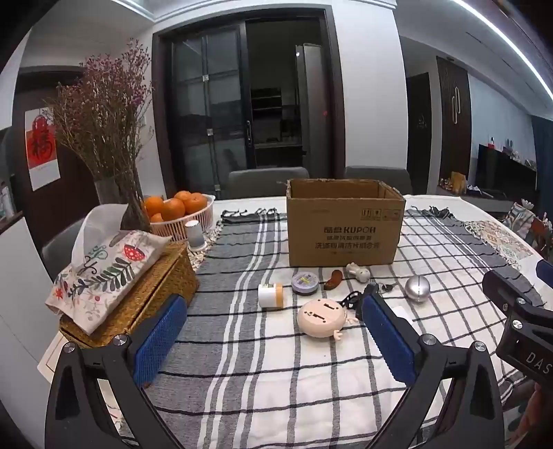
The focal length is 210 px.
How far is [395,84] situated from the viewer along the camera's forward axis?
1216mm

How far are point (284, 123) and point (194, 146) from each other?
62.45 inches

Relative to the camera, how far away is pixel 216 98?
1.455 meters

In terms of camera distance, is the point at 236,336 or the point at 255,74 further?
the point at 255,74

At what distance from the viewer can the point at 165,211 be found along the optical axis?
20.76 inches

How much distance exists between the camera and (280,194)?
898mm

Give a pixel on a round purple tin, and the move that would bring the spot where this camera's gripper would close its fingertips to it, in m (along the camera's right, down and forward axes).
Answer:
(304, 283), offset (0.055, 0.052, 0.238)

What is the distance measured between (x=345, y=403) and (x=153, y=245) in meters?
0.361

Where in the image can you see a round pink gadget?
[322, 318]

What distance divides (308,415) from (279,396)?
0.145 feet

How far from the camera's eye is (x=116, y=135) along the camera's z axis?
33.9 centimetres

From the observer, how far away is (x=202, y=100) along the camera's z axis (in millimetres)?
1463

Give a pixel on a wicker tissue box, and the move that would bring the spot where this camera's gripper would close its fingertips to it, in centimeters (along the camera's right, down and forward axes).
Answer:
(152,294), offset (-17.1, 4.9, 12.7)

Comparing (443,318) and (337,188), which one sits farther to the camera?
(337,188)

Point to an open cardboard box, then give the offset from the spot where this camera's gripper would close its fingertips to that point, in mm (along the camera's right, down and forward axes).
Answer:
(345,228), offset (132, -47, 250)

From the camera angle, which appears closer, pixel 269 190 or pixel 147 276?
pixel 147 276

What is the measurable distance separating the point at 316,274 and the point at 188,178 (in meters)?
1.753

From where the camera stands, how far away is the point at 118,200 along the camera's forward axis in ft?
1.263

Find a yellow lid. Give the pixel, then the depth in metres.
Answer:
(279,296), 0.328 metres

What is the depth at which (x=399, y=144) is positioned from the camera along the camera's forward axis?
145.9cm

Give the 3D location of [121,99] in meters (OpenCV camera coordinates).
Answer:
(-0.347, -0.309, 0.316)

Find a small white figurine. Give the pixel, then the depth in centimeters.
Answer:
[358,271], 37.6 centimeters

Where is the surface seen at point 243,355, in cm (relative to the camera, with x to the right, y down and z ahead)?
(-4.4, 17.1, 26.4)
